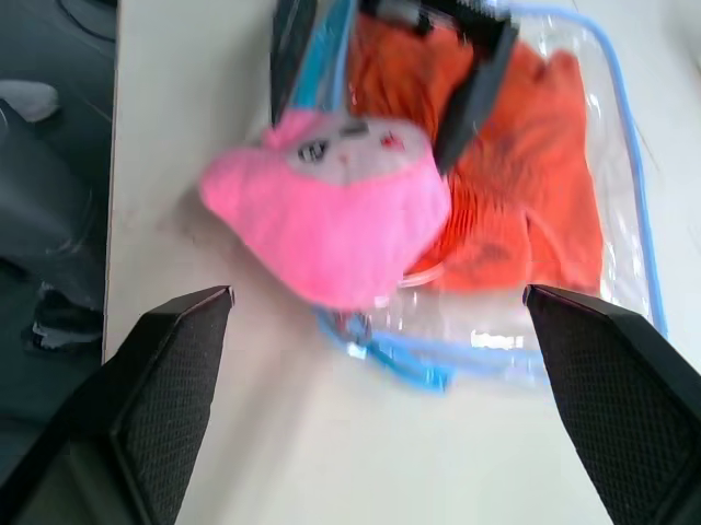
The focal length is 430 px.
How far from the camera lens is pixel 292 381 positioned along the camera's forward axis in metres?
0.186

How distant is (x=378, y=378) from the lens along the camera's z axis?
19.5 centimetres

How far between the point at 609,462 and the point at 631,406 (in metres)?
0.012

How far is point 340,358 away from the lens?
0.194 meters

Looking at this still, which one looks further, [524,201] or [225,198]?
[524,201]

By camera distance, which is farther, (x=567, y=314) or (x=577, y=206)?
(x=577, y=206)

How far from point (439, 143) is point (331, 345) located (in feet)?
0.320

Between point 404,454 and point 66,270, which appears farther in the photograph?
point 66,270

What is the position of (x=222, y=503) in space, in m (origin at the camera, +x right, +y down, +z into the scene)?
(-0.046, 0.091, 0.161)

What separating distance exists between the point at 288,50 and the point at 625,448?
0.154m

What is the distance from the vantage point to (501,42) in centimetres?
16.9

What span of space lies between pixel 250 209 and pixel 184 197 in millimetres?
67

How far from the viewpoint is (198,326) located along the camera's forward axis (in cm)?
8.1

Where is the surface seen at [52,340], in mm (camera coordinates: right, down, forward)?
(-459, 126, 670)

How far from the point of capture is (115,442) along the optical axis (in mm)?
53

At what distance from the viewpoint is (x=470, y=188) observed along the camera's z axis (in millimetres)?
224

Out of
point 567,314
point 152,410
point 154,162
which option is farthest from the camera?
point 154,162

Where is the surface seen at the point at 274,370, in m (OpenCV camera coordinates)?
(-0.031, 0.047, 0.185)

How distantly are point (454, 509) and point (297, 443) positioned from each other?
0.238 ft

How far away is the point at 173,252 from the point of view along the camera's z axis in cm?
19.4

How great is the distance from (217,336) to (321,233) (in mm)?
62

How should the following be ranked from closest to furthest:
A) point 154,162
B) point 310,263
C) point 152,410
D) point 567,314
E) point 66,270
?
point 152,410, point 567,314, point 310,263, point 154,162, point 66,270

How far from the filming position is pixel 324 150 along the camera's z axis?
15.8cm
